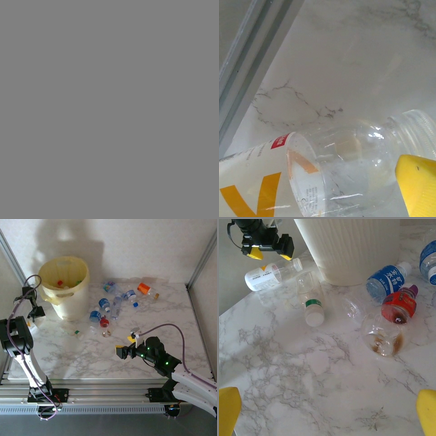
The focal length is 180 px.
The three-part move needed to put the fingertips on the white-labelled bottle at [265, 181] is 25 mm left, 18 mm down and 2 mm forward.
